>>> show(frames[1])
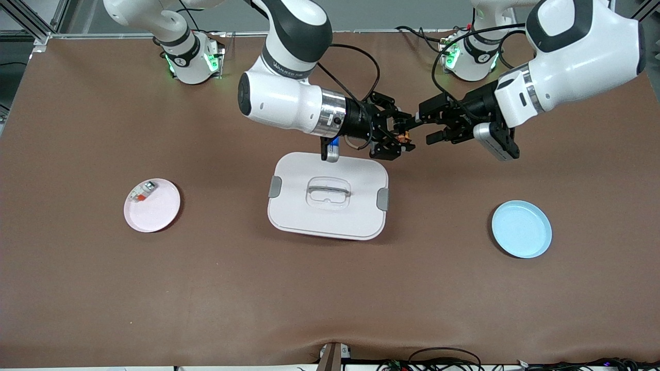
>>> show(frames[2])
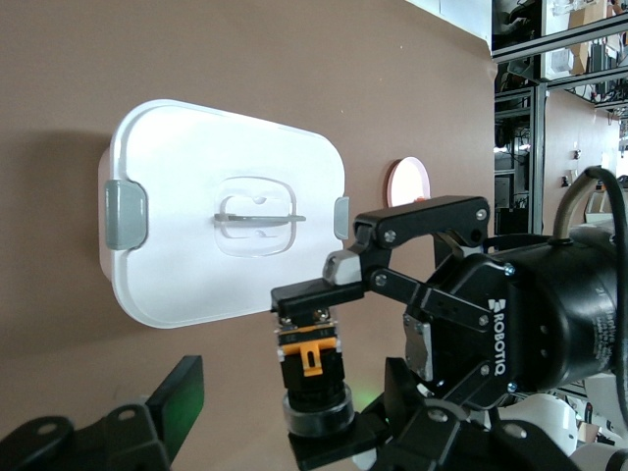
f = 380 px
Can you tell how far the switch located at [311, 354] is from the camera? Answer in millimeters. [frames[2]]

~158 mm

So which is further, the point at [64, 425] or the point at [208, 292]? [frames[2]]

the point at [208, 292]

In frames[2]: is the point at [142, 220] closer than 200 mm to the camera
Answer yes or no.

no

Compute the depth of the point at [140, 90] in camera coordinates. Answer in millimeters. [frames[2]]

~503 mm

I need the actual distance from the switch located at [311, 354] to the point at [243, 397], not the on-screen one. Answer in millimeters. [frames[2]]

~555 mm

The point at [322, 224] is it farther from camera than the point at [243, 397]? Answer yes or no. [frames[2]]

no

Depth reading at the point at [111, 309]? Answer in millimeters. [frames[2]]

~493 mm

